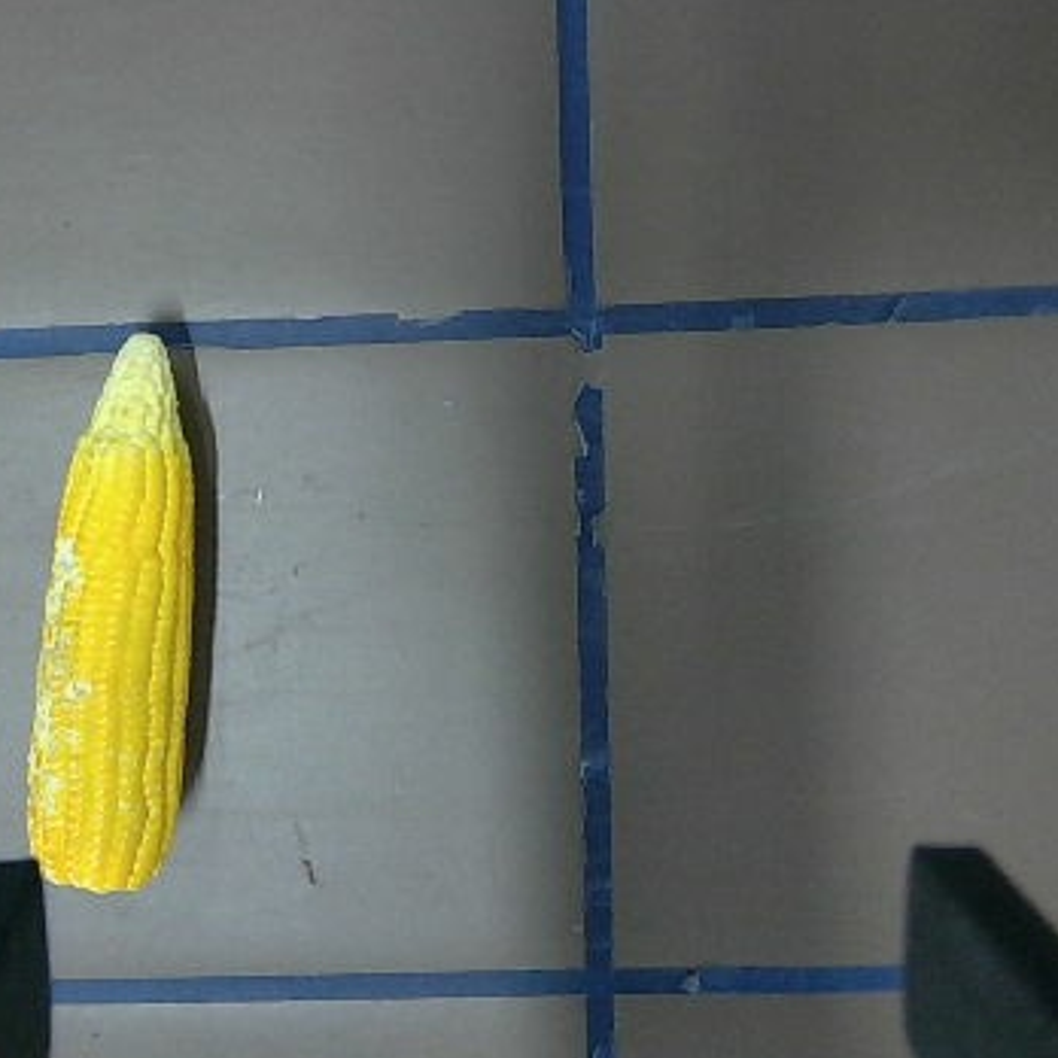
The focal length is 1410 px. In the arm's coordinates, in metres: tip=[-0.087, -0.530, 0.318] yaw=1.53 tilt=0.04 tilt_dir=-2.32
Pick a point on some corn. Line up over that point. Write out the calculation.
Corn: at (114, 673)
Going straight down, the gripper lands at: (430, 468)
Offset right in the picture ≈ -0.102 m
Offset up in the picture ≈ -0.058 m
Picture right, in the arm's axes = (cos(yaw), sin(yaw)) = (cos(1.53), sin(1.53)) = (0.041, 0.999)
Picture up, in the arm's axes = (-sin(yaw), cos(yaw)) = (-0.999, 0.041)
Move = offset right × picture right + offset up × picture up = -0.102 × (0.041, 0.999) + (-0.058) × (-0.999, 0.041) = (0.054, -0.104) m
Target = tip + move = (-0.087, -0.530) + (0.054, -0.104) = (-0.033, -0.634) m
Distance to move = √(0.054² + (-0.104)²) = 0.117 m
Lined up before moving (within 0.02 m)? 0.117 ≥ 0.02, so no
